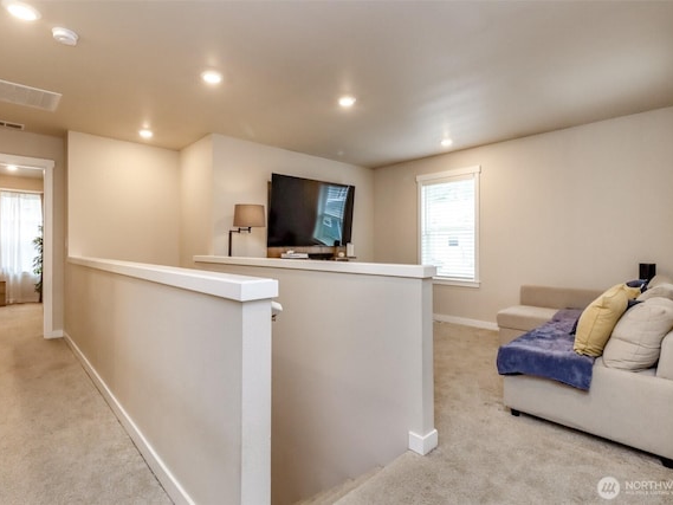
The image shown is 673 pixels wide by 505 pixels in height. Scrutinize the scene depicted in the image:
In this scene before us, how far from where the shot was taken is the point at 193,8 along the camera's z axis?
6.42ft

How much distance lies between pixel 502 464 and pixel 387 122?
10.2 feet

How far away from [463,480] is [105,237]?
14.0ft

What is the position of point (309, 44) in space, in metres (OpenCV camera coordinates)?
(-0.18, -1.32, 2.32)

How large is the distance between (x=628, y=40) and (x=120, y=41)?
3.18 meters

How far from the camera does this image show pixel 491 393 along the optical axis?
2.76 meters

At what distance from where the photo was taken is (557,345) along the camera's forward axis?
7.76 feet

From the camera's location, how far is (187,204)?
15.0ft

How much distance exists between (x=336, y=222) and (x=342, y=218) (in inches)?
5.5

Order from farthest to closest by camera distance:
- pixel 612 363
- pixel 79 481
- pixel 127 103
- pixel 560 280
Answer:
pixel 560 280
pixel 127 103
pixel 612 363
pixel 79 481

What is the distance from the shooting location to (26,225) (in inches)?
272

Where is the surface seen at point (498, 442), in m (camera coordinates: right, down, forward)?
(0.91, 1.07, 2.08)

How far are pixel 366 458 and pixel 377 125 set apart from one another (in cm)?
310

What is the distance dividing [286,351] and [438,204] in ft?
10.8

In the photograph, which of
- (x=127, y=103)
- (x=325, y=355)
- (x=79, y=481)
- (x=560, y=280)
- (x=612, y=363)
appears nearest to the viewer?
(x=79, y=481)

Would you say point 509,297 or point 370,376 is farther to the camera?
point 509,297

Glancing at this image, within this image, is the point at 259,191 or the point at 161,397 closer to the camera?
the point at 161,397

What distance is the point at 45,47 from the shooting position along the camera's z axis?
2303mm

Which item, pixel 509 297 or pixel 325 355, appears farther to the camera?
pixel 509 297

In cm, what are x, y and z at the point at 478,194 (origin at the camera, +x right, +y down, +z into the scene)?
(182, -75, 477)

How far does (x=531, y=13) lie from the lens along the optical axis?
81.2 inches

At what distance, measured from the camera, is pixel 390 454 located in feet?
7.01

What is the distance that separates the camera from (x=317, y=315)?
8.76ft
